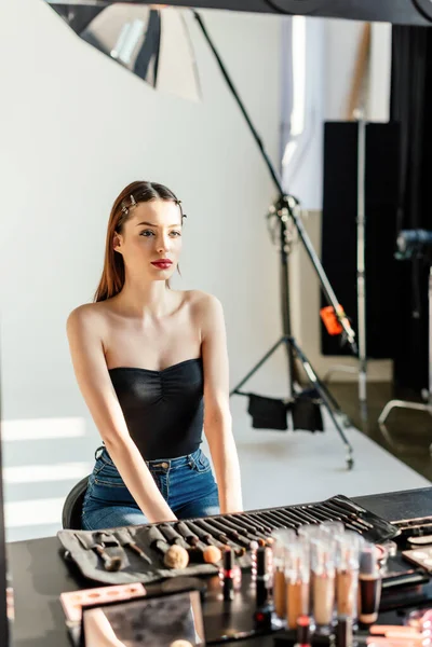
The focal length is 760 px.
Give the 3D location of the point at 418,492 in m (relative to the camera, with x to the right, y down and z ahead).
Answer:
(0.34, 0.28, 1.28)

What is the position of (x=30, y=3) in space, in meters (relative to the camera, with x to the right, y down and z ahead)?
(-0.34, -0.59, 1.40)

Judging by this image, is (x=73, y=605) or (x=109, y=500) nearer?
(x=73, y=605)

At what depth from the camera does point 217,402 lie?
1360 millimetres

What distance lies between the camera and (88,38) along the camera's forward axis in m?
1.25

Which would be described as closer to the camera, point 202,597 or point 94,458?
point 202,597

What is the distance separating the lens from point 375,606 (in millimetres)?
873

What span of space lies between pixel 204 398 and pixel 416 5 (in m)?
0.72

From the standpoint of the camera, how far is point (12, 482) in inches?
70.2

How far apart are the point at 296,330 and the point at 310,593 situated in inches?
79.0

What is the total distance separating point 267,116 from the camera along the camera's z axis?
218 centimetres

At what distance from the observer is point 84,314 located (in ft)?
4.22

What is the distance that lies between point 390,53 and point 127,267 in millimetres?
2160

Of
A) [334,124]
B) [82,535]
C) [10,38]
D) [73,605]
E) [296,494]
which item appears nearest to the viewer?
[73,605]

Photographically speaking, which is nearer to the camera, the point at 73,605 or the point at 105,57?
the point at 73,605

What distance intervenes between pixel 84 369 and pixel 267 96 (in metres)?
1.24

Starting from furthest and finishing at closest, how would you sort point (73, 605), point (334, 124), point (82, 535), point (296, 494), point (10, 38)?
point (334, 124) > point (296, 494) > point (10, 38) > point (82, 535) > point (73, 605)

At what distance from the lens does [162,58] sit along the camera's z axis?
135cm

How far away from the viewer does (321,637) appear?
2.74 feet

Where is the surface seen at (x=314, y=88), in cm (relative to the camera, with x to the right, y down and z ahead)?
(47, -112, 362)

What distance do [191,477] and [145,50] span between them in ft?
2.45

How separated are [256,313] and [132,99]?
1.80 feet

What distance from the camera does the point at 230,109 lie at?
1.80 metres
